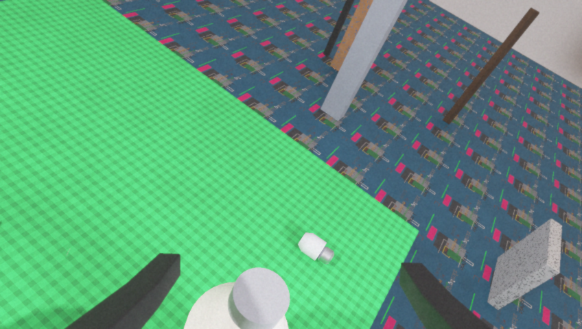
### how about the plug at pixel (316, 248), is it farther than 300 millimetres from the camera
yes

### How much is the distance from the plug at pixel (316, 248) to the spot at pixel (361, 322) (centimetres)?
about 8.7 centimetres

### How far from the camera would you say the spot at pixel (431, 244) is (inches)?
about 62.8 inches

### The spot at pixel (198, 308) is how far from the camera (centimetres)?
about 22.4 centimetres

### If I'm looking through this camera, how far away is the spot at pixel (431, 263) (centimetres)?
about 152.2 centimetres

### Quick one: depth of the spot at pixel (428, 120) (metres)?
about 2.300 metres

